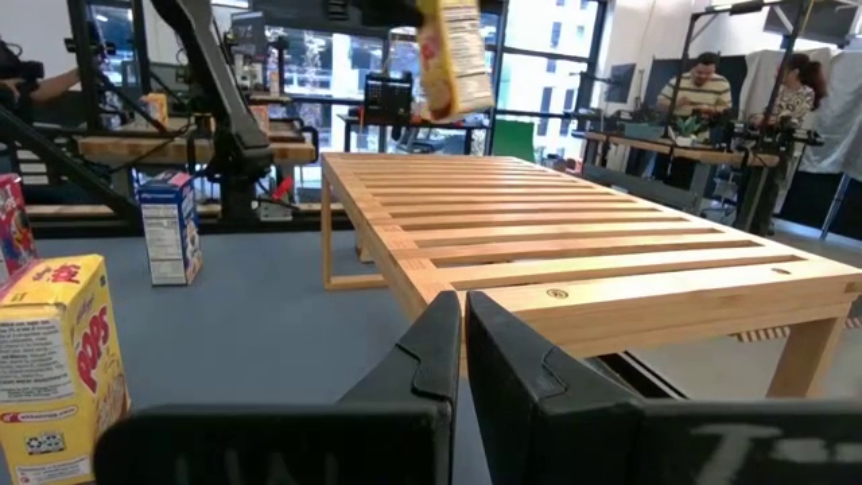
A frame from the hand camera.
the yellow cereal box at (x=455, y=81) along-axis offset from the fingertips (inches):
12.9
